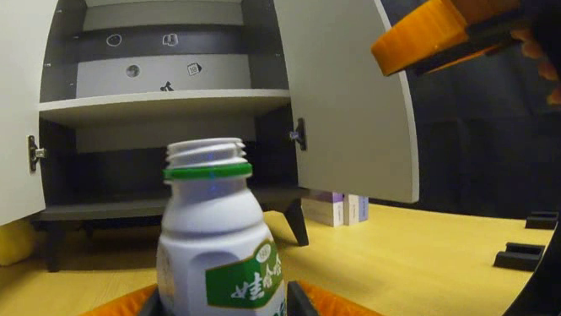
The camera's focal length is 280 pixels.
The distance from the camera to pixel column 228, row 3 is 0.74 metres.
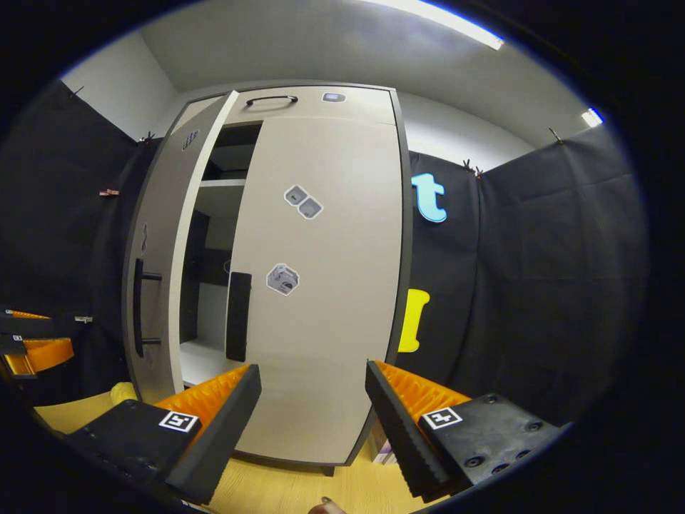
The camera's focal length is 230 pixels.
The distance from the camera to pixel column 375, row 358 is 0.28 metres.
